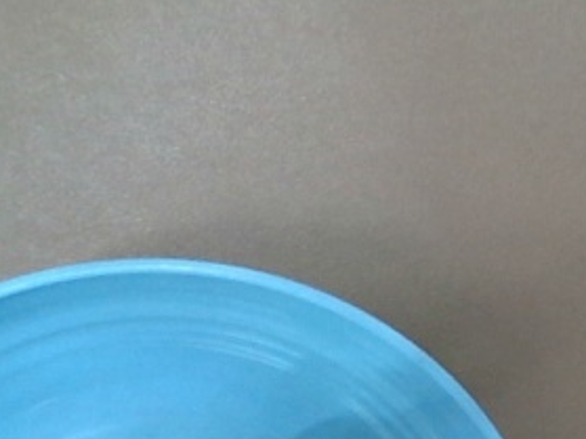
Is the spot at pixel x=198, y=366 out past 5 in from the camera? Write 1 for yes and 0 for no. Answer: 1
Checking: how far is the spot at pixel x=269, y=282 from my camera right now, in inches? Round it. Answer: 7 in
Give me the depth of the spot at pixel x=124, y=364. Report lengths in inches. Round it. Answer: 8 in
Which is closer: the spot at pixel x=255, y=295, the spot at pixel x=563, y=15? Answer: The spot at pixel x=255, y=295
i need the depth for the spot at pixel x=169, y=215
Report lengths in inches. Round it. Answer: 8 in
What's the range from the camera to the spot at pixel x=339, y=387, in inches? Round it. Answer: 8 in
